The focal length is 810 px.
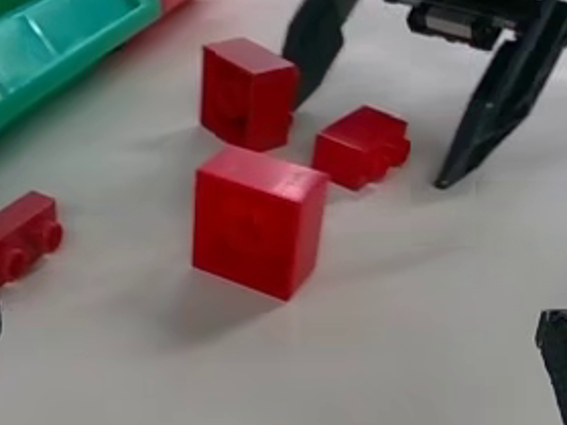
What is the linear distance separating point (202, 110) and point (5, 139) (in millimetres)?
76

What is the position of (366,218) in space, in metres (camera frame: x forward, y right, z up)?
(0.271, 0.027, -0.002)

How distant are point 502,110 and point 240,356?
13.7 cm

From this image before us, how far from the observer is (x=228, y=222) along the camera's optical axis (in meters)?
0.23

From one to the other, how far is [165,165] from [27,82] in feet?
0.18

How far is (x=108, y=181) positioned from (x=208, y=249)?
0.06m

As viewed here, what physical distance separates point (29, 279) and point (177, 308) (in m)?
0.04

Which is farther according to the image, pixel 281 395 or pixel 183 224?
pixel 183 224

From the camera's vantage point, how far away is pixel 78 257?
0.780ft

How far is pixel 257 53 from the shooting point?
0.982ft

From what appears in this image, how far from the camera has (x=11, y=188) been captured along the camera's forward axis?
0.878 ft

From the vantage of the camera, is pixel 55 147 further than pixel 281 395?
Yes

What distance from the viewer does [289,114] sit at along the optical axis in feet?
1.00

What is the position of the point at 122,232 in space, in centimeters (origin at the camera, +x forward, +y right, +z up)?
(25.1, -5.1, -0.7)

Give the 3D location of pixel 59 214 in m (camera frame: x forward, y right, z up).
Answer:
(0.256, -0.073, -0.001)

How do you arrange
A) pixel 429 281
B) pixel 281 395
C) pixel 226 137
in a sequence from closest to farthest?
1. pixel 281 395
2. pixel 429 281
3. pixel 226 137

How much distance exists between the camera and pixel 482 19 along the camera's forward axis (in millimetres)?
308

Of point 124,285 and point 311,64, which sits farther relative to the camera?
point 311,64

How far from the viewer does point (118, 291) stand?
0.23 meters

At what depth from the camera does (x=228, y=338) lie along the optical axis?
0.21m

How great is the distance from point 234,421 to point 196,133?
15.0 cm

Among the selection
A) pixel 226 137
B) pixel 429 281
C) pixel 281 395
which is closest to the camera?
pixel 281 395

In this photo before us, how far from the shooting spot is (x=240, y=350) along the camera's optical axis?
0.21 m
